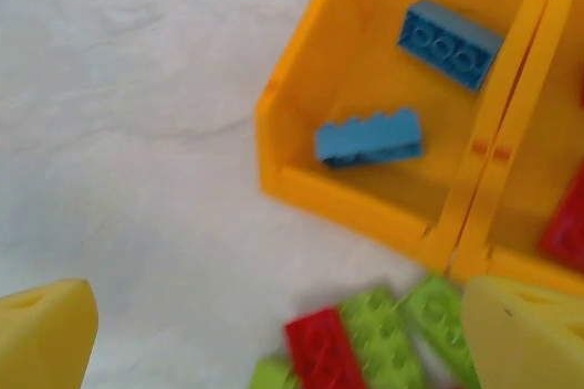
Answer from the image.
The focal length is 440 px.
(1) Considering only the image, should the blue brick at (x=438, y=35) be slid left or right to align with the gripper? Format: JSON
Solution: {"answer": "left"}
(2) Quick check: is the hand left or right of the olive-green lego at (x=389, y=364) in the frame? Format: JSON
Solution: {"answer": "left"}
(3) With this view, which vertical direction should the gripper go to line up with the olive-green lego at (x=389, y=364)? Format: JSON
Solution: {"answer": "down"}
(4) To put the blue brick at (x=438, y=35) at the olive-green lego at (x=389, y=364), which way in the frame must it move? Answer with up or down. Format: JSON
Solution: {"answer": "down"}
